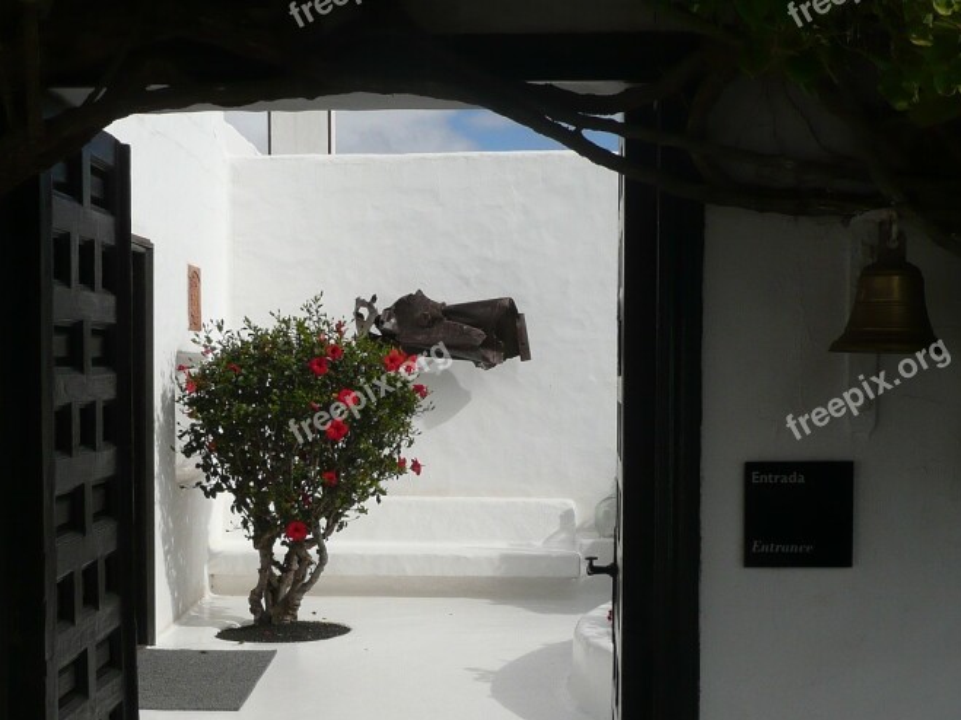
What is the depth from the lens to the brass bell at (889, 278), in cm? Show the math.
Edge pixels: (893, 218), (839, 353)
Physical size across the line of sight: about 27.9 cm
Apparent size = sqrt((893 - 839)^2 + (353 - 218)^2) = 145 px
Focal length: about 1310 px
Depth = focal length * physical size / apparent size = 1310 * 27.9 / 145 = 252.1 cm
